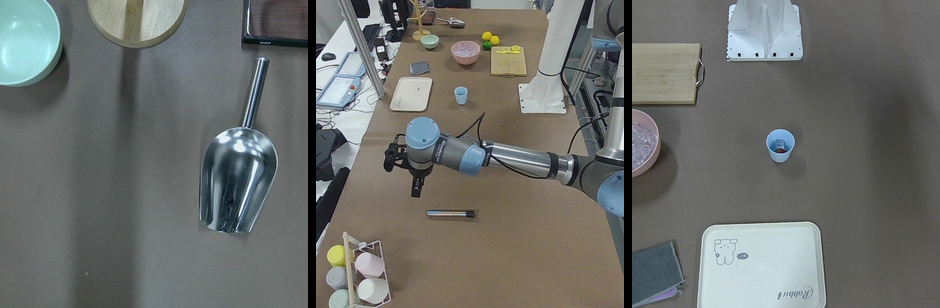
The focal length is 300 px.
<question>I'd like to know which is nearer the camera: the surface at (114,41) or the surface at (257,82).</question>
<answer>surface at (257,82)</answer>
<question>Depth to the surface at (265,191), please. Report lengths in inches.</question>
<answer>15.4</answer>
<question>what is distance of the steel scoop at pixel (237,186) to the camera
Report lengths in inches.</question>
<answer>15.5</answer>
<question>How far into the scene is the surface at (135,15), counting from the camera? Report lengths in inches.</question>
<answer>17.3</answer>
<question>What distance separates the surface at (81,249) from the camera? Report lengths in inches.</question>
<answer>16.7</answer>
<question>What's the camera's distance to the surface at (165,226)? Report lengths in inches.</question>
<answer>16.6</answer>
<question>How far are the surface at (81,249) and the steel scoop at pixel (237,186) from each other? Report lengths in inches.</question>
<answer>9.3</answer>
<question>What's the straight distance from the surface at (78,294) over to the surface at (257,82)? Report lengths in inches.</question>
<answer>14.8</answer>
